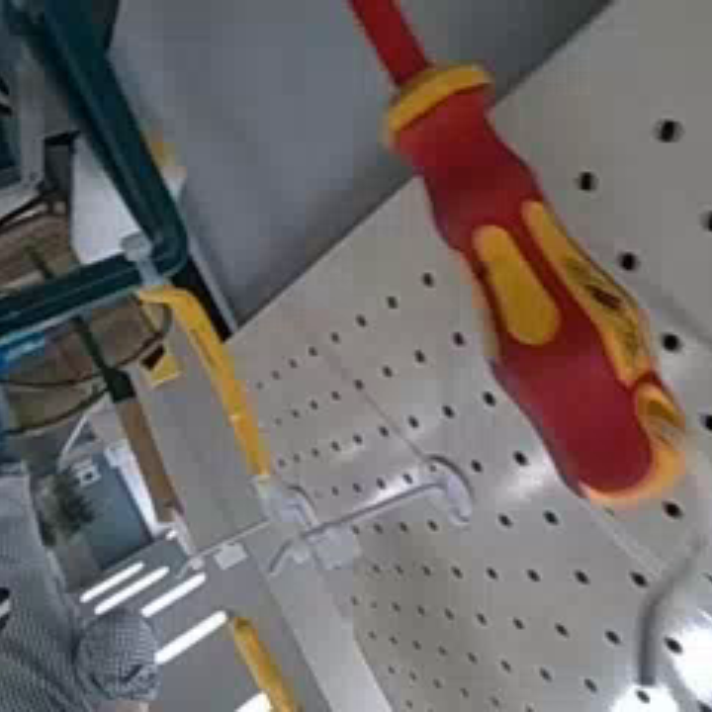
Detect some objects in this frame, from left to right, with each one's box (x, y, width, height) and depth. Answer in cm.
metal pegboard hook: [267, 454, 205, 122], 28.9 cm
red and yellow screwdriver: [350, 0, 335, 507], 12.7 cm

